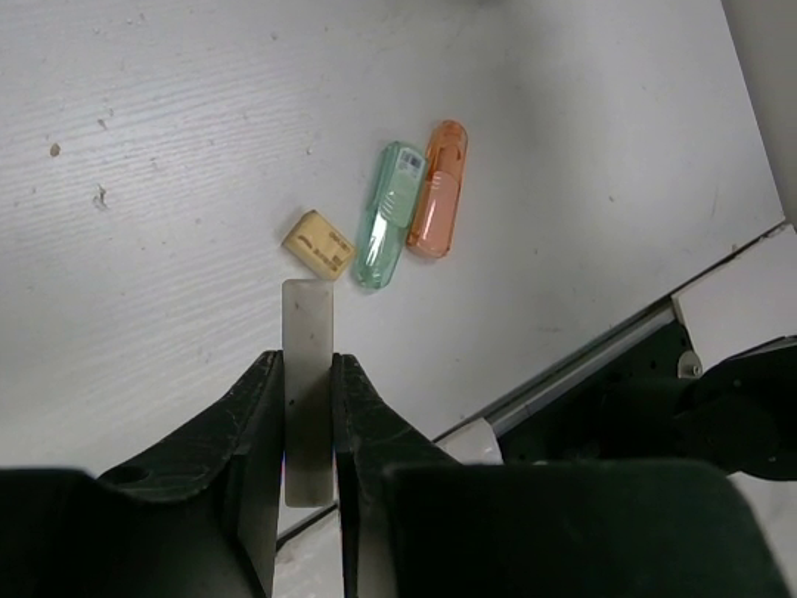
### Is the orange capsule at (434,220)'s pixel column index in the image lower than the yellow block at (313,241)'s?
No

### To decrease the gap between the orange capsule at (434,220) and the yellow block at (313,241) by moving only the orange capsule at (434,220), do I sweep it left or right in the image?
Left

